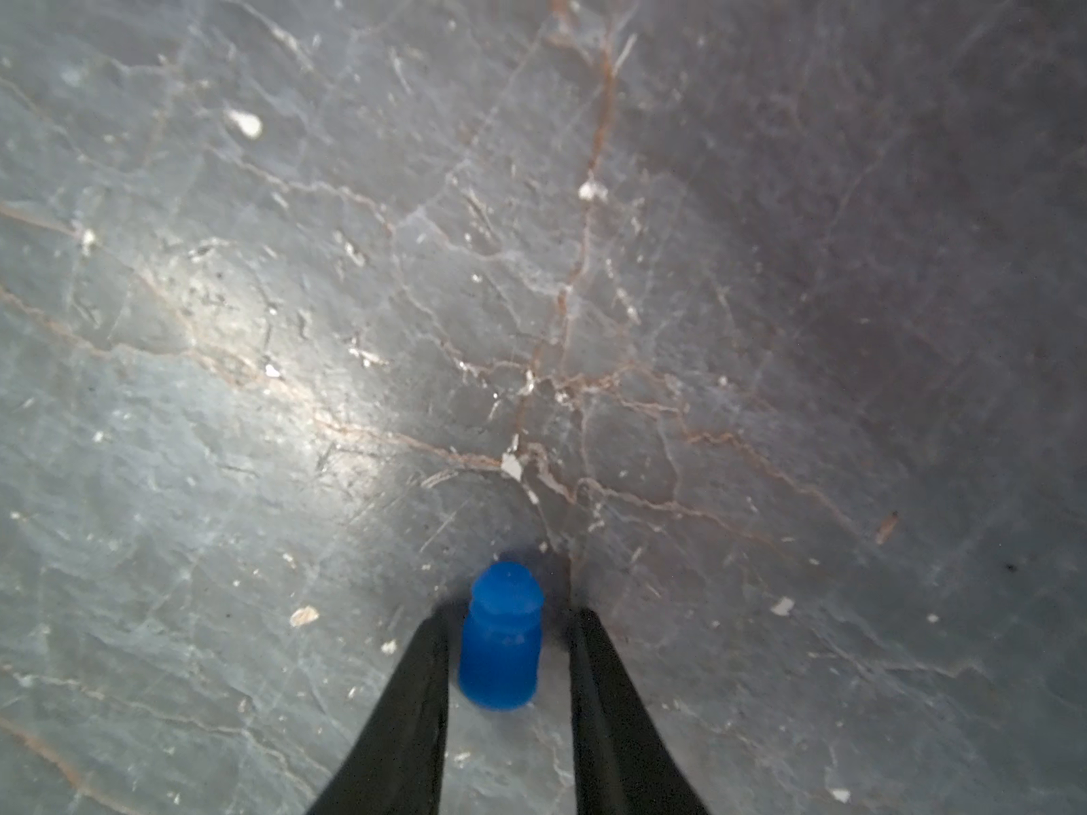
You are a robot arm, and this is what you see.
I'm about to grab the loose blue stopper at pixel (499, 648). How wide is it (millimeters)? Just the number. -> 16
